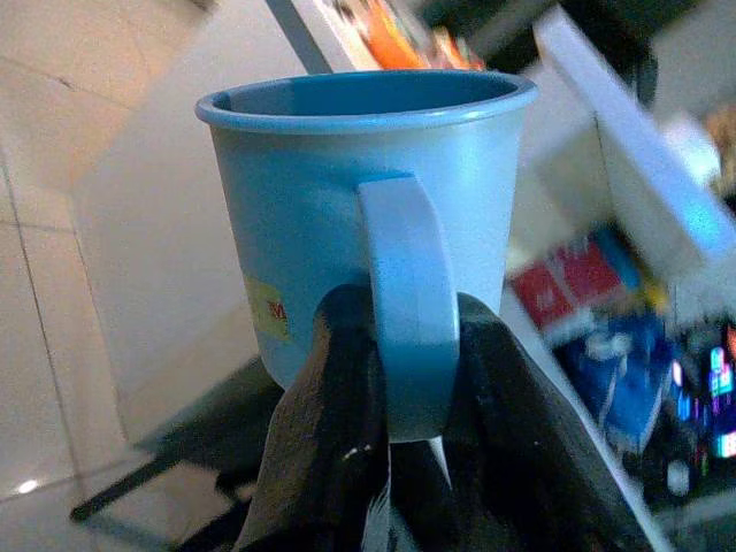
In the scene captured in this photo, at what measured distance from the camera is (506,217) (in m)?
0.12

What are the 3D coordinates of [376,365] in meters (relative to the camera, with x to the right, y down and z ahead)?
(0.001, 0.015, 0.071)

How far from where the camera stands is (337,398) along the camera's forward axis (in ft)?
0.21

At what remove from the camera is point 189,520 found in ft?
2.76

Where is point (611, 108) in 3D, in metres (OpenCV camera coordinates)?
(0.255, -0.167, 0.486)

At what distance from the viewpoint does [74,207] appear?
1.03m

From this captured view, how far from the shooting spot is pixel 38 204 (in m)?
0.97

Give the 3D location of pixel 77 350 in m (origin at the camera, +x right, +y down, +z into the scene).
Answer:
(-0.536, 0.152, 0.860)

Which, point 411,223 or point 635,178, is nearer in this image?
point 411,223

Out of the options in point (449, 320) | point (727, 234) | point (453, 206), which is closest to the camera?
point (449, 320)

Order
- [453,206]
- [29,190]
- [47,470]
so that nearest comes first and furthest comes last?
[453,206] < [47,470] < [29,190]

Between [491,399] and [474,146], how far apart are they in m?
0.06

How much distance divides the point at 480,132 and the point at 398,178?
0.02 m

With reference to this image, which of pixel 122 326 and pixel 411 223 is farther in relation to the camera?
pixel 122 326

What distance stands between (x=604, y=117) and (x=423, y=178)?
48.3cm

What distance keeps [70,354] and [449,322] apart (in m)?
0.96

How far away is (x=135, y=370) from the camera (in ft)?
2.86

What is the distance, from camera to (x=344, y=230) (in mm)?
98

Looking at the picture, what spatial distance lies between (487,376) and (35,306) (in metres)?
1.00

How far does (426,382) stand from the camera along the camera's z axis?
0.240ft

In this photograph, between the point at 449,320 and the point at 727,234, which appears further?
the point at 727,234

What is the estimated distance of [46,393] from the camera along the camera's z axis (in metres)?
0.79

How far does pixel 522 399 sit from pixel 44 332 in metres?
0.98
